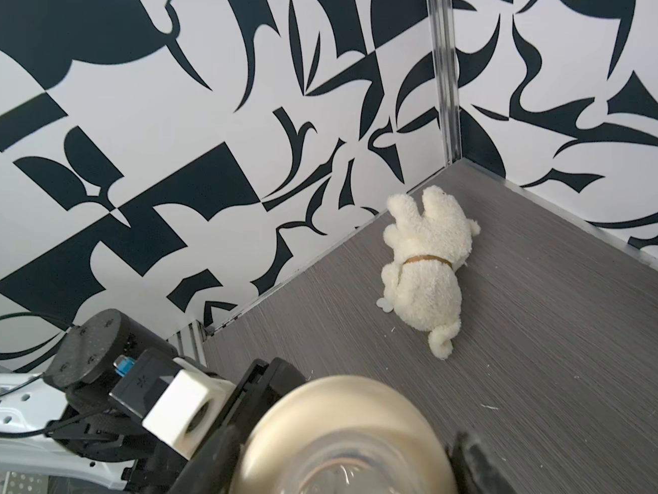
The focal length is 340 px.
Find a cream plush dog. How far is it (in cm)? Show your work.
Position in the image: (430, 238)
Edge pixels: (411, 326), (439, 187)
Size in the image = √((439 − 411)² + (326 − 187)²) = 142 px
Actual size ≈ 23.5 cm
Distance from the camera = focal length × actual size ÷ size in the image = 340 × 23.5 ÷ 142 = 56.3 cm
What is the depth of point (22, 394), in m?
0.305
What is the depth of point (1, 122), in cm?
44.8
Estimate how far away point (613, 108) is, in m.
0.491
